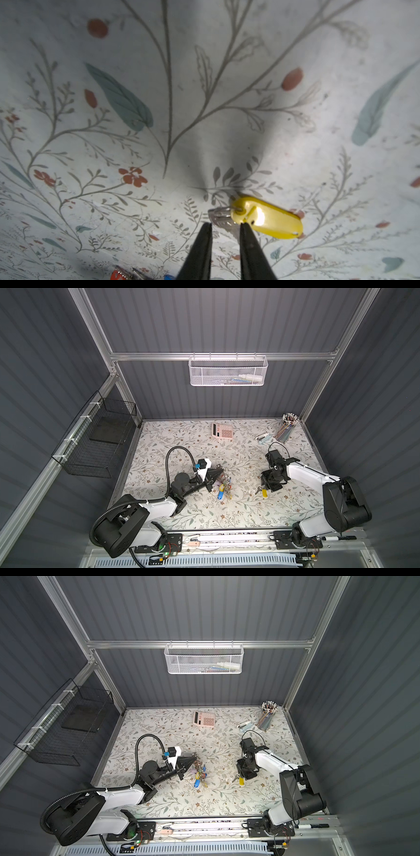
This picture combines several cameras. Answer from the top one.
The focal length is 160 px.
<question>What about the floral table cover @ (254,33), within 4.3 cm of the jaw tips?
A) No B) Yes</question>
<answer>A</answer>
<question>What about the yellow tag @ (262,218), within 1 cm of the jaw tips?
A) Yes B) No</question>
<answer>B</answer>
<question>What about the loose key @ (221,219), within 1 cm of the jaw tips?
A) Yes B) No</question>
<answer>B</answer>
